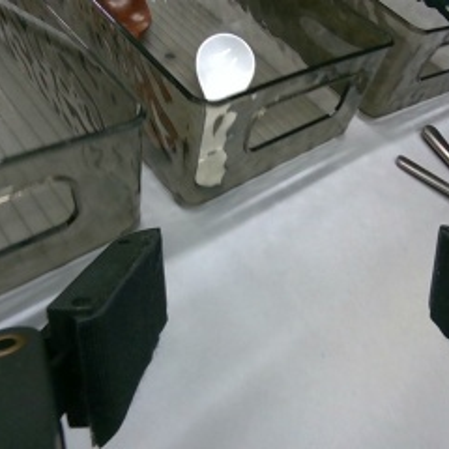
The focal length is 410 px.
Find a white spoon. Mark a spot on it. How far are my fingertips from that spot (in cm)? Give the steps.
Where the fingertips would meet: pixel (301, 251), depth: about 11.4 cm
White spoon: pixel (225, 55), depth: about 29.1 cm
Ahead = object depth - fingertip depth = 29.1 - 11.4 = 17.7 cm
Right of the fingertips: about -4.0 cm
Down from the fingertips: about -12.9 cm
Straight-line distance = sqrt(ahead^2 + right^2 + down^2) = sqrt(17.7^2 + (-4.0)^2 + (-12.9)^2) = 22.3 cm
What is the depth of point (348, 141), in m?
0.307
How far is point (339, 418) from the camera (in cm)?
18.7
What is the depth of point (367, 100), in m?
0.318
